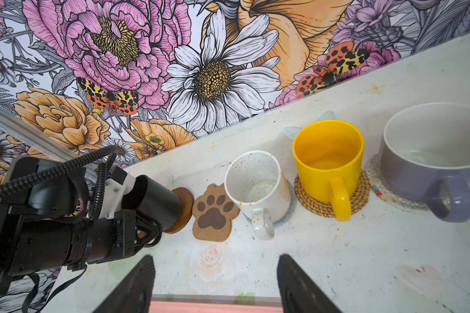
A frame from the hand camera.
[request] Work out how far left or right the rattan coaster at (308, 203) is from the claw. Use millimeters.
[reply] 160 mm to the right
[request] Tell me the sideways distance I'd have to cover to line up with the brown disc coaster at (186, 211). Use millimeters.
[reply] 64 mm to the left
[request] Before grasping the pale woven coaster at (376, 186), should you move the gripper right?
[reply] Yep
